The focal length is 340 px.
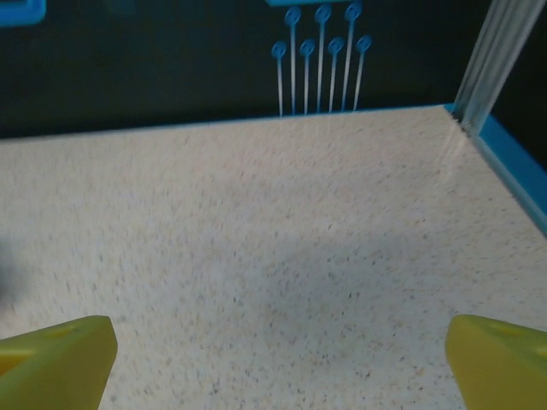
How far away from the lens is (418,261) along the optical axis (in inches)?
12.09

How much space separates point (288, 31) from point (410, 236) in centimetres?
28.8

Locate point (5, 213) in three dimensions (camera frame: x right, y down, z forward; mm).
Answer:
(-303, 6, 373)

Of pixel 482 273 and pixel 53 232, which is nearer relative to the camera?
pixel 482 273

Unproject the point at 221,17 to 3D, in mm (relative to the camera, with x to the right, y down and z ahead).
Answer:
(-64, -230, 399)

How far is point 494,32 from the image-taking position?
1.357 feet

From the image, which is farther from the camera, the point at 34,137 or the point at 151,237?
the point at 34,137

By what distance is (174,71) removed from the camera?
0.441 meters

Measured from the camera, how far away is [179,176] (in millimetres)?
403

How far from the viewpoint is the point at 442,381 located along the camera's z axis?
239mm

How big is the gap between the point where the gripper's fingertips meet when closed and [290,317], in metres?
0.193

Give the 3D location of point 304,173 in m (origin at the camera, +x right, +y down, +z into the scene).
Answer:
(0.035, -0.041, 0.395)

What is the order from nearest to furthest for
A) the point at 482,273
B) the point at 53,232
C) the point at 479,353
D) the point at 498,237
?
the point at 479,353 → the point at 482,273 → the point at 498,237 → the point at 53,232

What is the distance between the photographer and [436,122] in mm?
455

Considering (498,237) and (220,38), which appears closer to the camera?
(498,237)

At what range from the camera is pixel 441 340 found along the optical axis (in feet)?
0.848

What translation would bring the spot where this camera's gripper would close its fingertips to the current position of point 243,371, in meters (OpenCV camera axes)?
(-0.025, 0.088, 0.157)

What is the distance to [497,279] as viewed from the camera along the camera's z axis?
29.1 cm

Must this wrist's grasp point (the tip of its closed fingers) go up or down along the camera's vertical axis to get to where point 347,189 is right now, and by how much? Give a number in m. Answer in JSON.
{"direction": "up", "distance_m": 0.056}

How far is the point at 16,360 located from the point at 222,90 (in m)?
0.442

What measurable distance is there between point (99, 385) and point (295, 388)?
0.604 ft

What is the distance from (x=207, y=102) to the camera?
477mm

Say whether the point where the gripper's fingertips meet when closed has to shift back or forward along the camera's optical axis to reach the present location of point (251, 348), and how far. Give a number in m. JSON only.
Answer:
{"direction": "forward", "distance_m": 0.168}

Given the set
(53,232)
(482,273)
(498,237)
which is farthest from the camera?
(53,232)

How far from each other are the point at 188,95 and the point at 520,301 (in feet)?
1.463

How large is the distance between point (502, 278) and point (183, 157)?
368 millimetres

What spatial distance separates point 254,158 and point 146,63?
0.620 feet
